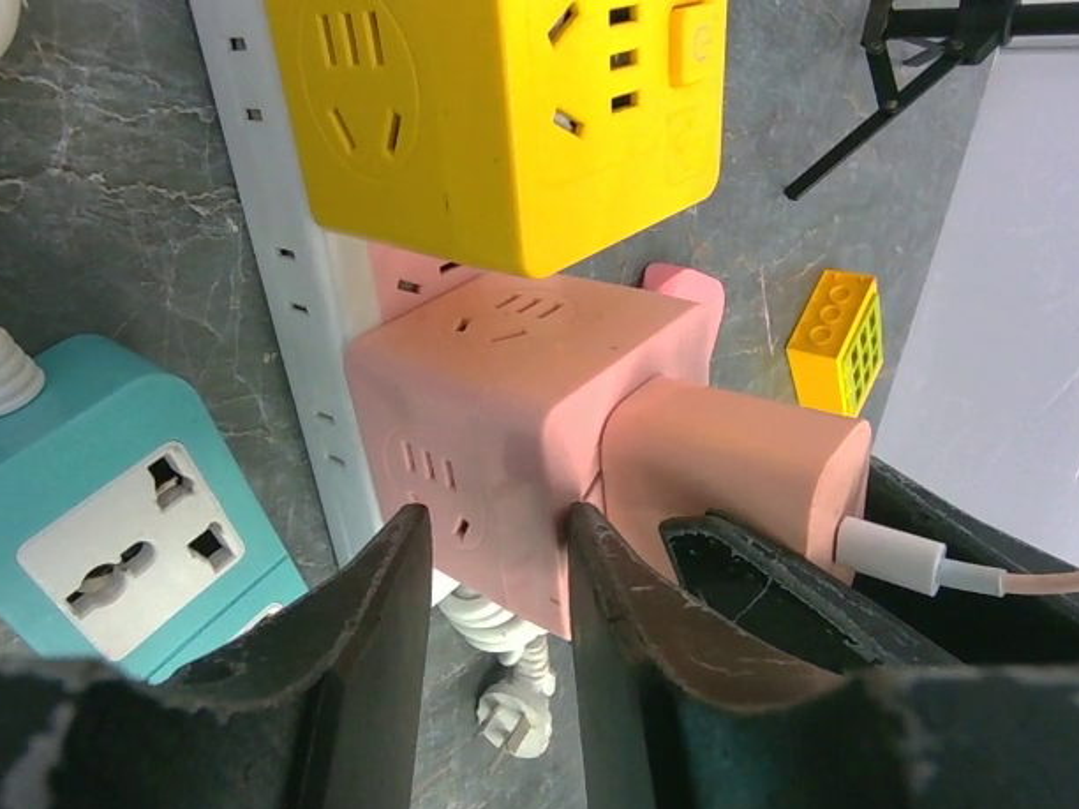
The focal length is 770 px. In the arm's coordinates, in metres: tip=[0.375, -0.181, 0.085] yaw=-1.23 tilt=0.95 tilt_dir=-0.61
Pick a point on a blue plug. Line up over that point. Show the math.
Blue plug: at (80, 501)
Spot straight below the gripper: (271, 425)
Offset right in the picture ≈ -0.058 m
Offset up in the picture ≈ 0.011 m, after correcting for the viewing angle (in raw pixels, the point is below the landing spot)
Picture right, in the arm's axes = (cos(yaw), sin(yaw)) = (cos(-1.23), sin(-1.23)) = (0.334, -0.942)
Picture up, in the arm's axes = (-sin(yaw), cos(yaw)) = (0.942, 0.334)
Move = offset right × picture right + offset up × picture up = -0.058 × (0.334, -0.942) + 0.011 × (0.942, 0.334) = (-0.009, 0.058) m
New position = tip + move = (0.375, -0.181) + (-0.009, 0.058) = (0.366, -0.123) m
Length of the move = √((-0.009)² + 0.058²) = 0.059 m
Lined up already (within 0.02 m)? 0.059 ≥ 0.02, so no
